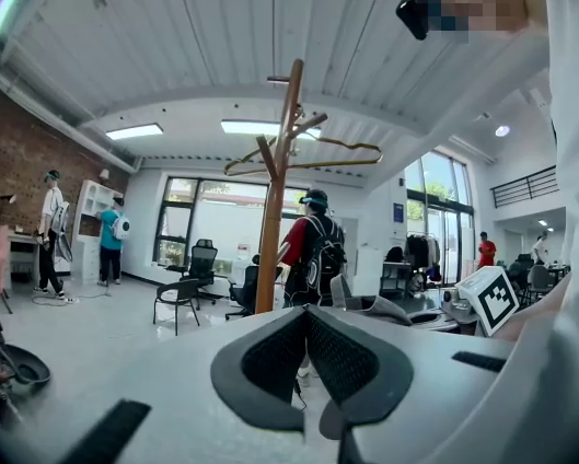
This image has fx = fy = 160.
camera-to-spot at pixel <430, 286> distance (feet): 11.3
the spot at pixel <433, 218> distance from lens (feet): 12.6
estimated depth of the rack at <278, 184> (feet): 1.0
